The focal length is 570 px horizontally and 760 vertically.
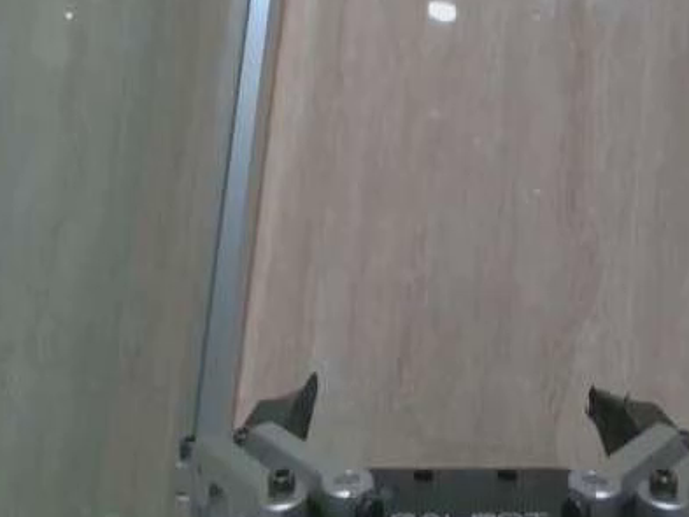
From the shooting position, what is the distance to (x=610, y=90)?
0.62 meters

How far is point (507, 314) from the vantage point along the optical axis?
617 mm

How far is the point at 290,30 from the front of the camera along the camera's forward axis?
67.8 cm

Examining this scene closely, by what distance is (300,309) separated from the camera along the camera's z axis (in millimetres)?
650

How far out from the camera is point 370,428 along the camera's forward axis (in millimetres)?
624

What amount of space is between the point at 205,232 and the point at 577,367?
406 mm

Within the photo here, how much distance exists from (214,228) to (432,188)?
9.31 inches

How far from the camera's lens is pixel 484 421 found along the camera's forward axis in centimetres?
60.7

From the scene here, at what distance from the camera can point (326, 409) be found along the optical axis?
63.0 cm

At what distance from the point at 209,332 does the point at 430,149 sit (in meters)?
0.28

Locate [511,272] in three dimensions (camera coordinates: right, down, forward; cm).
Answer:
(18.6, 1.2, 62.2)

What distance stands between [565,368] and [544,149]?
189mm

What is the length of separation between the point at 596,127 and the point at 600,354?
197 mm

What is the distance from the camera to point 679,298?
0.59 metres

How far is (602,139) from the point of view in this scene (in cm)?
61.9

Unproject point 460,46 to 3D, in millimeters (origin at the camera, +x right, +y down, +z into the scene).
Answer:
(136, -188, 654)

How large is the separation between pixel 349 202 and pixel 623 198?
0.31 m

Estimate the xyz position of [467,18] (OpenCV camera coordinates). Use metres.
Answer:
(0.145, -0.215, 0.655)
